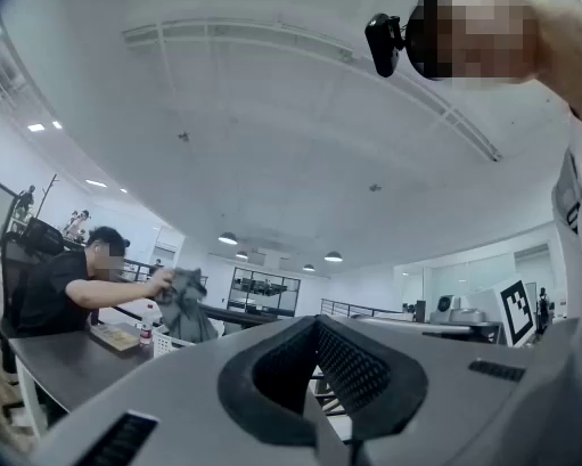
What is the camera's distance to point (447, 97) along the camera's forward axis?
108.1 centimetres

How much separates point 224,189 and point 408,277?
219.80 inches

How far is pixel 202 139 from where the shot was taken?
283.9 centimetres

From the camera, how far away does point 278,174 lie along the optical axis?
3.433 m

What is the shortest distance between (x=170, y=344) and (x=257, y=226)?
518.9 cm

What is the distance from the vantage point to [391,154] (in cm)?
234.4

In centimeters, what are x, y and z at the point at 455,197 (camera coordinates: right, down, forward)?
(318.9, -67.9, 246.5)

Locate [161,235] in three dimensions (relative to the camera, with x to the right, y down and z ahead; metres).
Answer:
(-4.156, 0.098, 4.896)

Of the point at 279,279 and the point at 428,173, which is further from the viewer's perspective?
the point at 279,279

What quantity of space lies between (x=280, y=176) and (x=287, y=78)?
1.929 metres

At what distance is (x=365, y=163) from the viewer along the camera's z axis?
2675mm

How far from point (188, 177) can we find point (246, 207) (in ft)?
5.601

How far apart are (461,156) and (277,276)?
23.131 ft

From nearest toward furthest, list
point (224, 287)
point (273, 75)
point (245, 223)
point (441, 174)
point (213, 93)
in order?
point (273, 75)
point (213, 93)
point (441, 174)
point (245, 223)
point (224, 287)

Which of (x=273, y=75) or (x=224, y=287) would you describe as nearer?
(x=273, y=75)

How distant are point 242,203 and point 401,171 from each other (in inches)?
153.06

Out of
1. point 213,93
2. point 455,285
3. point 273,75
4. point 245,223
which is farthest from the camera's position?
point 245,223

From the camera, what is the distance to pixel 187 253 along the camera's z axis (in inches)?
212.81

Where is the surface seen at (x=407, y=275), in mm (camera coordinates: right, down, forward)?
(3321, 1255, 4252)

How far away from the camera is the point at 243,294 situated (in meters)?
7.060

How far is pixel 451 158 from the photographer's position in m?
1.974

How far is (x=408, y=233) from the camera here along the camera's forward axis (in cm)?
332.7

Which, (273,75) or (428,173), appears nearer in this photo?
(273,75)
